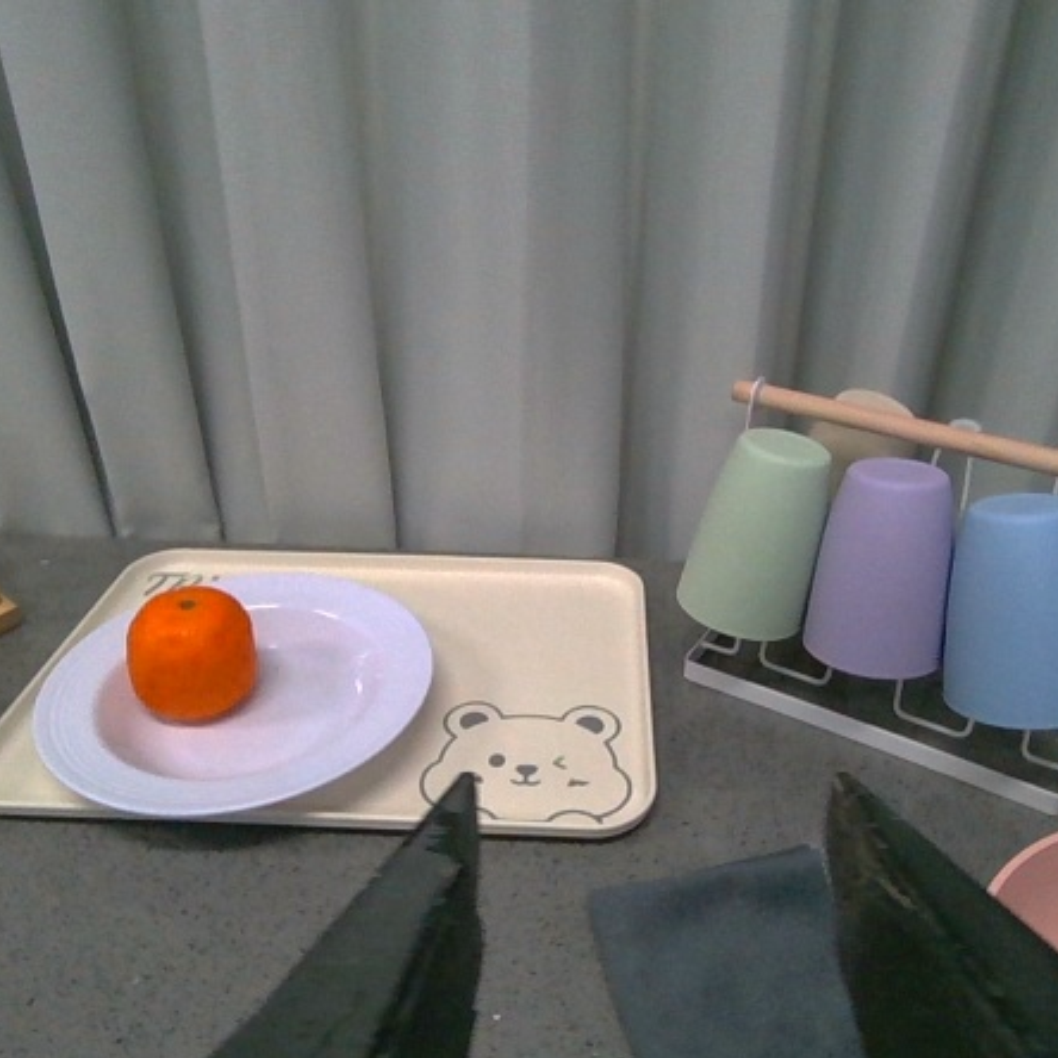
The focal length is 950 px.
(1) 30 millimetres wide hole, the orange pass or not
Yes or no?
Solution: no
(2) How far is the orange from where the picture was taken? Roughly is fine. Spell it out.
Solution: five hundred twenty-nine millimetres
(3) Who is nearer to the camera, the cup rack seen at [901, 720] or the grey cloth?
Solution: the grey cloth
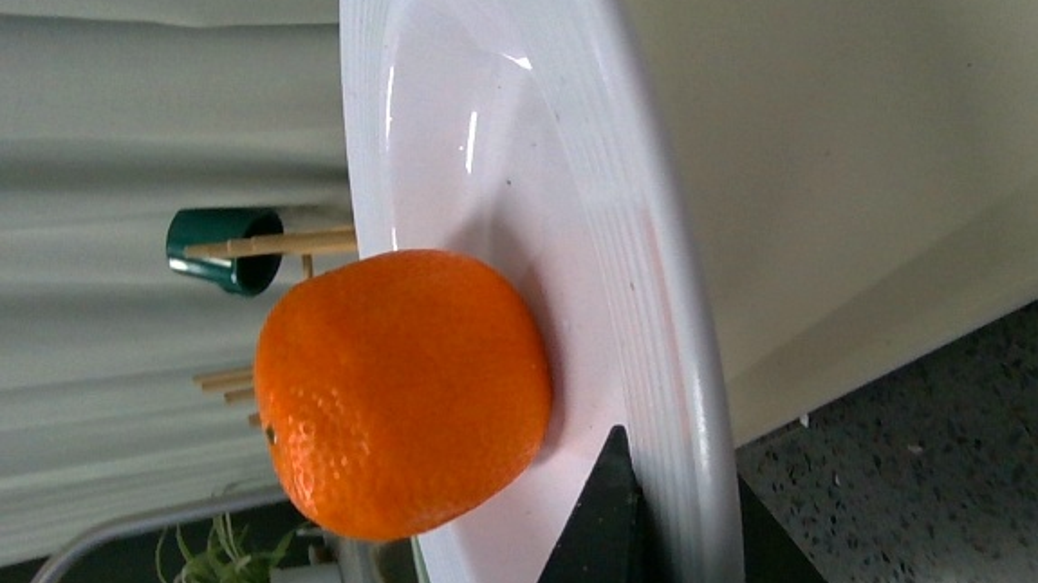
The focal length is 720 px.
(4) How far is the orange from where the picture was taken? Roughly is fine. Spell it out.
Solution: one hundred forty-six millimetres
